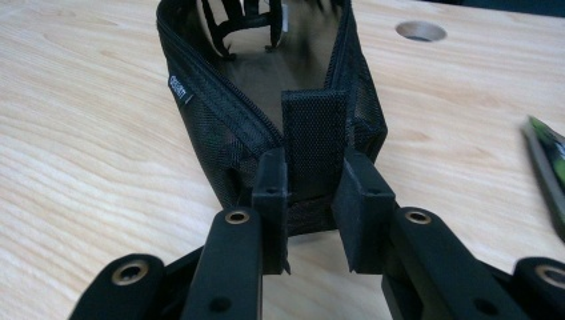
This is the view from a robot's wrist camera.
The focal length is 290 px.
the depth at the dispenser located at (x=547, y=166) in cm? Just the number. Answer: 16.1
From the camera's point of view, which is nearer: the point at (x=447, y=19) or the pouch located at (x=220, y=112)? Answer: pouch located at (x=220, y=112)
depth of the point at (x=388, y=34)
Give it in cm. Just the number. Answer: 29.7
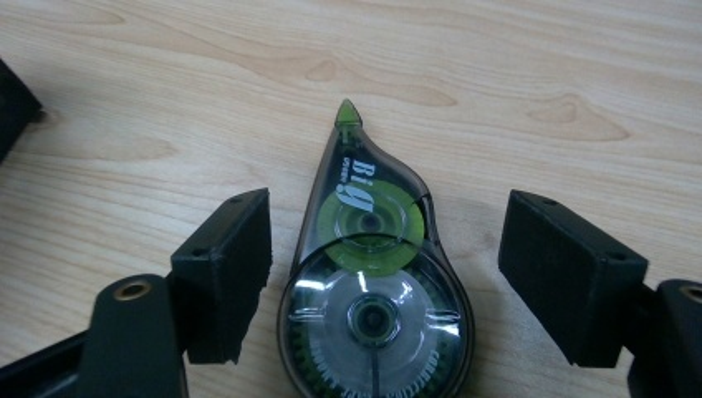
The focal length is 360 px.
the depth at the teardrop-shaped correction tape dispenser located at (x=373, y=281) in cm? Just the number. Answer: 9.4
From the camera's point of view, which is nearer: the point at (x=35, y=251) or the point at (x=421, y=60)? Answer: point at (x=35, y=251)
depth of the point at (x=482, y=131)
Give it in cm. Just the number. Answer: 14.0
